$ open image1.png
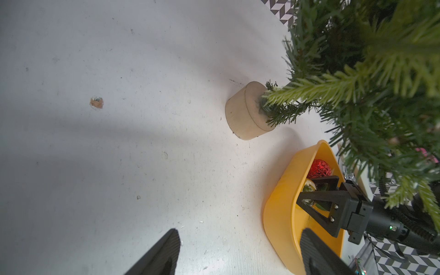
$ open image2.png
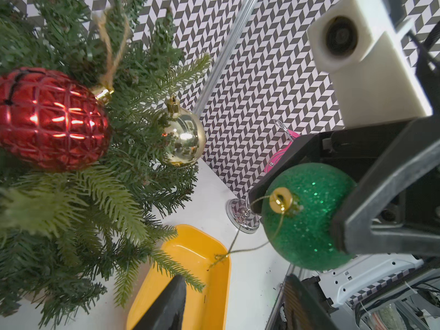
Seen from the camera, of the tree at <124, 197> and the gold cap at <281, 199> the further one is the tree.
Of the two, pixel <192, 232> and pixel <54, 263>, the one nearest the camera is pixel <54, 263>.
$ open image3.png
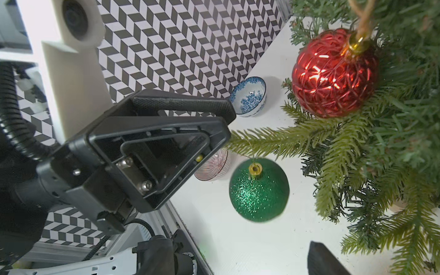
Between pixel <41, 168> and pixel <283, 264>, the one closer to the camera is pixel <41, 168>.
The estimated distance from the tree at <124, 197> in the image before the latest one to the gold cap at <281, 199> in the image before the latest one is 11.1 centimetres.
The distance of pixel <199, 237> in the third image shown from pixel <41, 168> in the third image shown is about 45.1 centimetres.
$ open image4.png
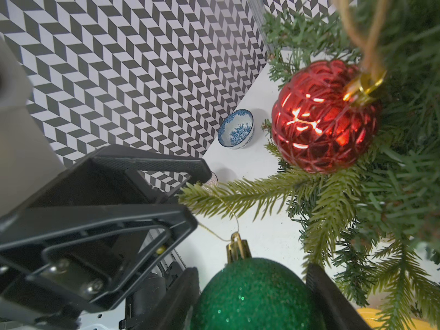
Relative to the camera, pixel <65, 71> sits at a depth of 43.5 centimetres.
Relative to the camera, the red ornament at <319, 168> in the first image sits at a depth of 34.3 centimetres.
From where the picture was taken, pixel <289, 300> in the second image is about 8.0 centimetres away.
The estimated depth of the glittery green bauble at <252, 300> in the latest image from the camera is 6.5 centimetres.
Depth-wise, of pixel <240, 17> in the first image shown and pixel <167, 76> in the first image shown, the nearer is pixel <167, 76> in the first image shown.
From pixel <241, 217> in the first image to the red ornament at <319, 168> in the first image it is 21.8 centimetres.
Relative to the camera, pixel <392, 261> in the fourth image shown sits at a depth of 16.0 centimetres.
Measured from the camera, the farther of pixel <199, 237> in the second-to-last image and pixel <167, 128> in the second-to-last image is pixel <199, 237> in the second-to-last image.
